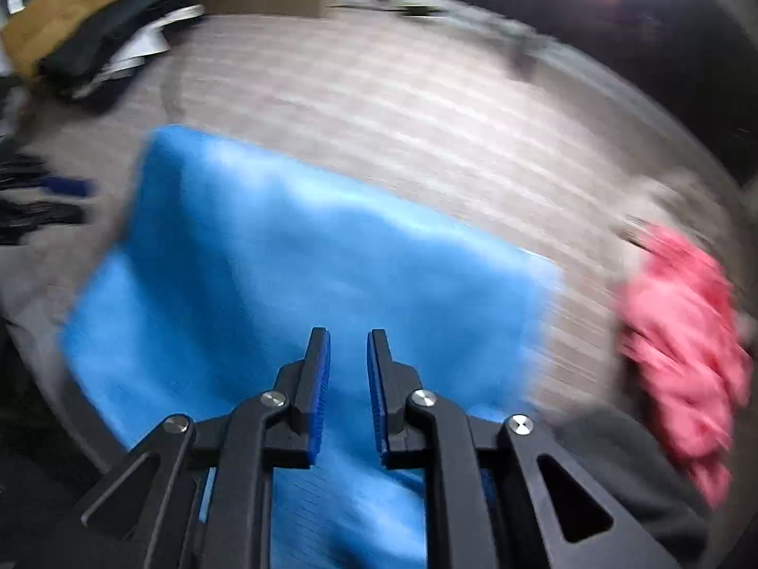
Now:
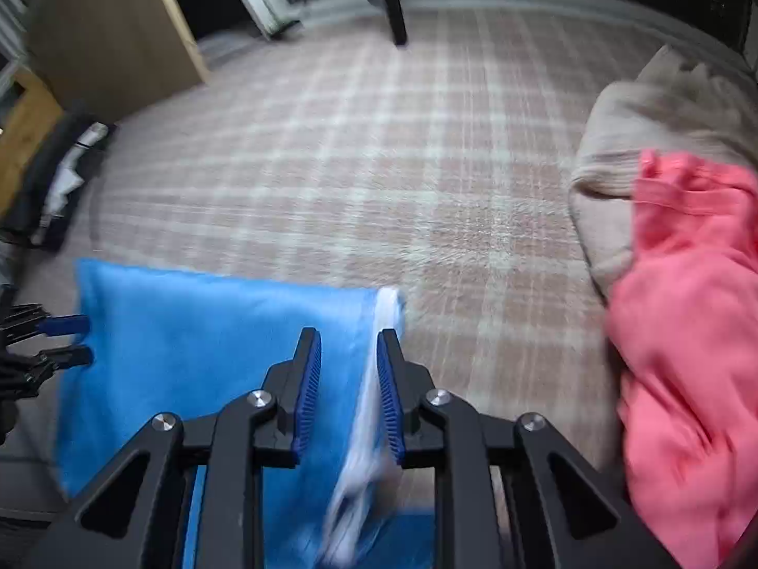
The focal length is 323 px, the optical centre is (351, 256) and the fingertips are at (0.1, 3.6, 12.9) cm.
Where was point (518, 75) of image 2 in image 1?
[593, 142]
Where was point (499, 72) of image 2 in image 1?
[581, 134]
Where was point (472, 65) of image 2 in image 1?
[565, 119]
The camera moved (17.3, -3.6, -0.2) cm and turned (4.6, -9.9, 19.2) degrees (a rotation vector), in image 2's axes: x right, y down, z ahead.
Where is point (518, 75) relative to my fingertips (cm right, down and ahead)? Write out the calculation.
Match in image 1: (593, 142)
Lens distortion: too large to triangulate
Depth: about 22.1 cm
Right of the camera: about 14.6 cm
Down from the camera: about -15.9 cm
Offset = (right, down, depth) - fingertips = (14.6, -15.9, 22.1) - (0.1, 3.6, 12.9) = (14.5, -19.5, 9.2) cm
Between the fingers? no
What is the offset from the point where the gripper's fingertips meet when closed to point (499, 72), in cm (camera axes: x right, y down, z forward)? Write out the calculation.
Match in image 1: (581, 134)
Lens distortion: too large to triangulate
Depth: about 22.9 cm
Right of the camera: about 13.1 cm
Down from the camera: about -16.3 cm
Offset = (right, down, depth) - fingertips = (13.1, -16.3, 22.9) - (0.1, 3.6, 12.9) = (13.0, -19.9, 10.0) cm
Between the fingers? no
